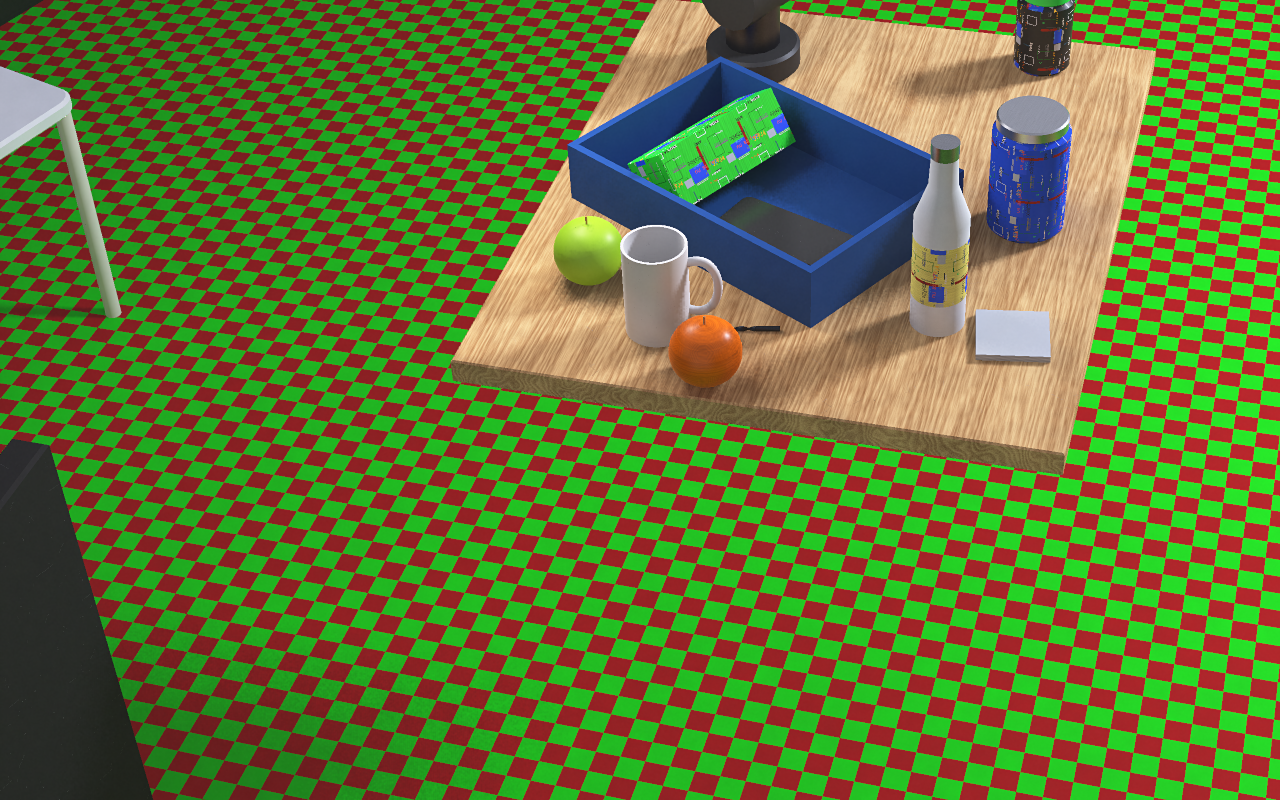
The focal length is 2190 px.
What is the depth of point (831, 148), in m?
2.614
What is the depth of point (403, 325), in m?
3.935
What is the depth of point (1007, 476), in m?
3.548
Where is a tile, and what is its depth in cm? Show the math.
Location: (1012, 336)
Edges: (975, 334), (1049, 337)
Apparent span = sqrt((1049 - 975)^2 + (337 - 334)^2) = 74 px
Actual span: about 7.9 cm
Depth = focal length * actual span / apparent span = 2190 * 7.9 / 74 = 233.8 cm
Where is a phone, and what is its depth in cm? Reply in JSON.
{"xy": [785, 229], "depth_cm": 251.8}
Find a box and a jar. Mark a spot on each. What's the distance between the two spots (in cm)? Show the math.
Box: pixel (717, 148), depth: about 254.2 cm
Jar: pixel (1029, 169), depth: about 242.2 cm
Offset in the image plane: about 34.2 cm
Depth offset = 254.2 - 242.2 = 12.0 cm
Straight-line distance = sqrt(offset in the image plane^2 + depth offset^2) = sqrt(34.2^2 + 12.0^2) = 36.2 cm
